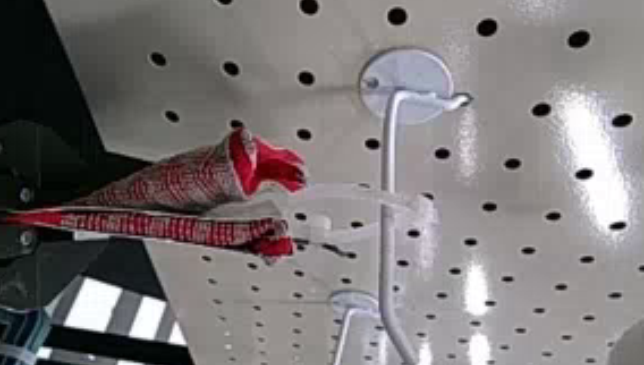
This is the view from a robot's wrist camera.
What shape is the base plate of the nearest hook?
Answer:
The base plate is round, like a flat disc.
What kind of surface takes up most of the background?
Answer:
It is a glossy, pale board with rows of dark holes, like a pegboard.
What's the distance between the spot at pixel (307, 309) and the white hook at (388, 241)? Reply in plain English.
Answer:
Between the spot at pixel (307, 309) and the white hook at (388, 241), the distance is 0.206m.
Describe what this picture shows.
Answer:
A gripper with fingers covered in red and grey patterned material reaches toward a pale pegboard that has whitish hooks mounted on it.
